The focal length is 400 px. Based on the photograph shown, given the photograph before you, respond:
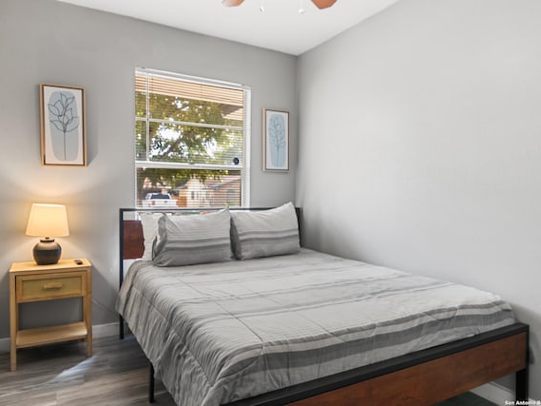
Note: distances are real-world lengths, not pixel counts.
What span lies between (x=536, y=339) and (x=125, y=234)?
2.78 meters

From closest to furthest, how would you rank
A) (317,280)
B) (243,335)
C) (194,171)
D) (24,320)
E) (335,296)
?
1. (243,335)
2. (335,296)
3. (317,280)
4. (24,320)
5. (194,171)

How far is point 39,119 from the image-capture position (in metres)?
2.88

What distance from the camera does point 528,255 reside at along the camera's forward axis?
2023 mm

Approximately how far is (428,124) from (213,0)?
1.74 metres

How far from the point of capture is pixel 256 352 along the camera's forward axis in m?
1.35

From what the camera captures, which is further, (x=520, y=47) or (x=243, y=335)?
(x=520, y=47)

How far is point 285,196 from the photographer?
3.95m

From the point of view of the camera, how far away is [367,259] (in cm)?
315

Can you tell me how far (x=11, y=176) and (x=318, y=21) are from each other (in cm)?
255

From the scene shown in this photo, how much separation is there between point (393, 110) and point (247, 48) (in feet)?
5.16

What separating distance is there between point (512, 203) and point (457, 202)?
33cm

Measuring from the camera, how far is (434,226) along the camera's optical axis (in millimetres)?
2541

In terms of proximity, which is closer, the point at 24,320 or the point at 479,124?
the point at 479,124

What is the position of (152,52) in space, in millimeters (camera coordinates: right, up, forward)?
(-959, 1224, 3253)

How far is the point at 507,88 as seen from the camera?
6.90ft

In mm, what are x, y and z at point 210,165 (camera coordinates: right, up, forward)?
(-536, 333, 3569)

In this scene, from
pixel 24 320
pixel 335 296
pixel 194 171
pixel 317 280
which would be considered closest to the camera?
pixel 335 296

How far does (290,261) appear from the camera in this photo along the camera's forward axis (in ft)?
9.84

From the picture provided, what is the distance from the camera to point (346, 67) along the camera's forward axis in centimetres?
331

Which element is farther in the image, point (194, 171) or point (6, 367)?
point (194, 171)

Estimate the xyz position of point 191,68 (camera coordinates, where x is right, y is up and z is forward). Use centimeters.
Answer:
(-67, 115, 341)

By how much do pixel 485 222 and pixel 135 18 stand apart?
116 inches
